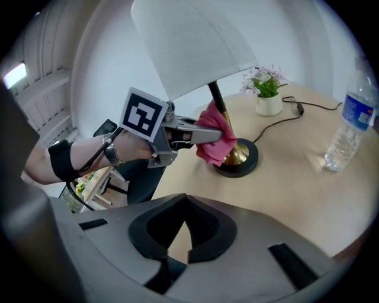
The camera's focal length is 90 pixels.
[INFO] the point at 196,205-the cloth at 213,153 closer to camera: point at 196,205
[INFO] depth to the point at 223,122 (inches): 6
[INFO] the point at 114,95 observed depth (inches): 37
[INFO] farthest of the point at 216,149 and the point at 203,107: point at 203,107
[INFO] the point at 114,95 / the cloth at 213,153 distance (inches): 61
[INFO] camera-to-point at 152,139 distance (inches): 5
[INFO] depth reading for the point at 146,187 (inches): 31
